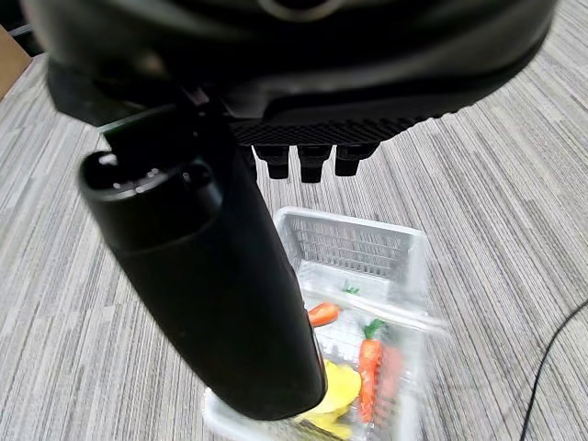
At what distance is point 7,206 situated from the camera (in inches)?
46.93

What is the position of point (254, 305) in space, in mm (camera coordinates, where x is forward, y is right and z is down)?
(70, -10, 19)

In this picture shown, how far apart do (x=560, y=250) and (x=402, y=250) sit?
0.400 m

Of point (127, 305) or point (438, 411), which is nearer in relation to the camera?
point (438, 411)

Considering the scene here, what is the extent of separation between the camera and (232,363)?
2.66 inches

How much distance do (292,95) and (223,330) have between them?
56 mm

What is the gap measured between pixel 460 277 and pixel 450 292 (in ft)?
0.157

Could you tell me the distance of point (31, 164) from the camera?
1.332m

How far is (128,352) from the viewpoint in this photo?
70.8 centimetres

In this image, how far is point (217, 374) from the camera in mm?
68

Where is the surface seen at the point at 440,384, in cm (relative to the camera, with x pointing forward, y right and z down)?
(54.1, 28.8, 30.4)

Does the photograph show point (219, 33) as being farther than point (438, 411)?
No

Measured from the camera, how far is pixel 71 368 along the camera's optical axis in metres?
0.716

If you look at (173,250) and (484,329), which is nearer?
(173,250)

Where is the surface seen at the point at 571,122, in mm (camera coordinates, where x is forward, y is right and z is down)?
(800, 818, -314)

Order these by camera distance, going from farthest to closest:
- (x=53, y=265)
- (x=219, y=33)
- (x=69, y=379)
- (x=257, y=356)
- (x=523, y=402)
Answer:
(x=53, y=265) → (x=69, y=379) → (x=523, y=402) → (x=257, y=356) → (x=219, y=33)

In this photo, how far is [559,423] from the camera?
0.475 m

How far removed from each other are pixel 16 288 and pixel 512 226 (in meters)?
1.493

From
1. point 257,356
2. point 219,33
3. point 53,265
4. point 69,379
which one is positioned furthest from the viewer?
point 53,265

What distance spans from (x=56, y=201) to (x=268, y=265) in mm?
1430

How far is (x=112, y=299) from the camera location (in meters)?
0.804

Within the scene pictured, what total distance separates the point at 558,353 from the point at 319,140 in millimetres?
729

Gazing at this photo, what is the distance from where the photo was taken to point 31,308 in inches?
33.63
